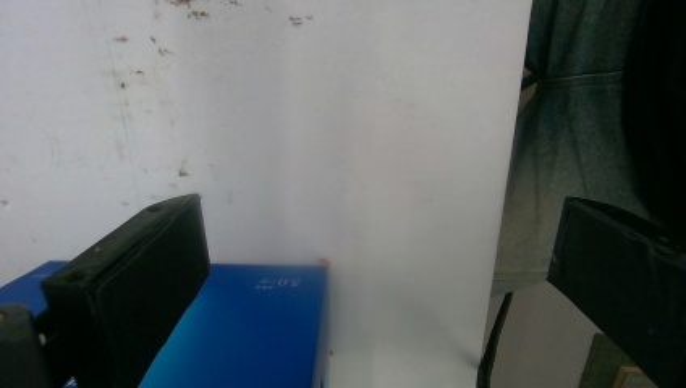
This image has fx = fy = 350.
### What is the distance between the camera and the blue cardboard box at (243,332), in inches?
8.7

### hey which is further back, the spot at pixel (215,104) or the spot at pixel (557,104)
spot at pixel (557,104)

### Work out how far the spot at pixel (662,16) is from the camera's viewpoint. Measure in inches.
11.7

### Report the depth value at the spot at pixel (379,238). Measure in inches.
11.5

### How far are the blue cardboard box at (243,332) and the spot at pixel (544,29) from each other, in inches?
16.4

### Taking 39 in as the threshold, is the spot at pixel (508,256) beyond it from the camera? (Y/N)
N

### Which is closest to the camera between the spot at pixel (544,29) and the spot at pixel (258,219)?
spot at pixel (258,219)

